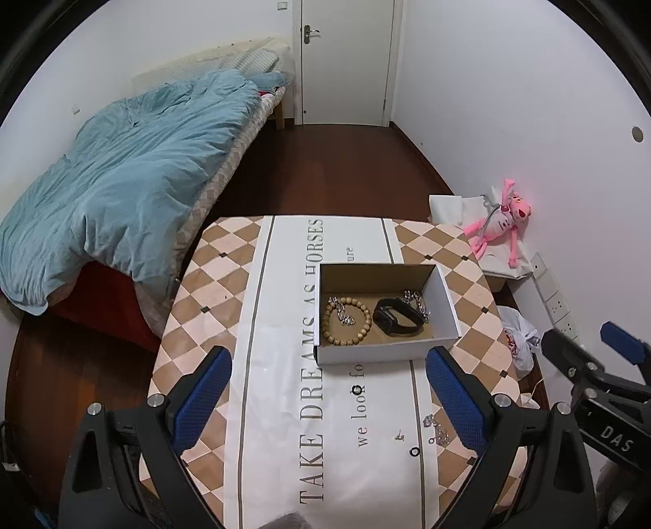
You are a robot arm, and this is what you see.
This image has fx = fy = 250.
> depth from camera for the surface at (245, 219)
~497 millimetres
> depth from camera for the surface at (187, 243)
~512 millimetres
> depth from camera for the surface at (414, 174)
~1536 millimetres
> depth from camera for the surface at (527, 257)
~721 millimetres
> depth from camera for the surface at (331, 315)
~364 millimetres
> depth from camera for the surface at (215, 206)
~1245 millimetres
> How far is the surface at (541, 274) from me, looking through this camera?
~653 millimetres
